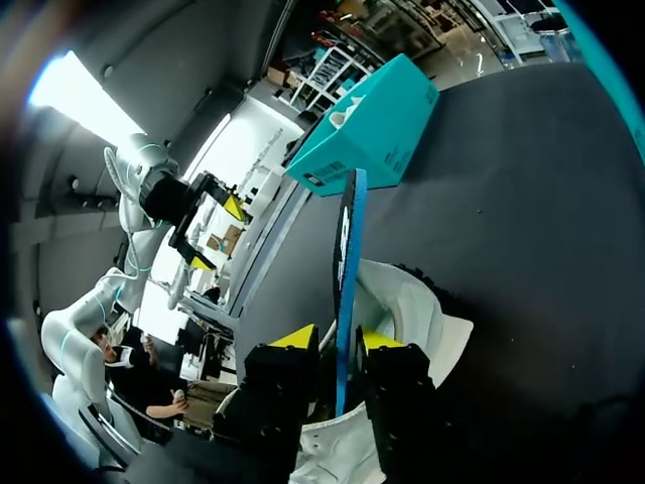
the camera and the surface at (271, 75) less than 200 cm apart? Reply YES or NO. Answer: NO
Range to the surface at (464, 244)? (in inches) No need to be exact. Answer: approx. 8 in
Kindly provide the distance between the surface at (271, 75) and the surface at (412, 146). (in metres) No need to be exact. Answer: approx. 4.92 m
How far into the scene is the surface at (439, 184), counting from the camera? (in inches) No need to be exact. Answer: approx. 10 in
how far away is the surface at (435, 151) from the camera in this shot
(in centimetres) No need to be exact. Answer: approx. 30 cm
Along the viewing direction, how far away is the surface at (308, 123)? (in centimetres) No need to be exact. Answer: approx. 396 cm
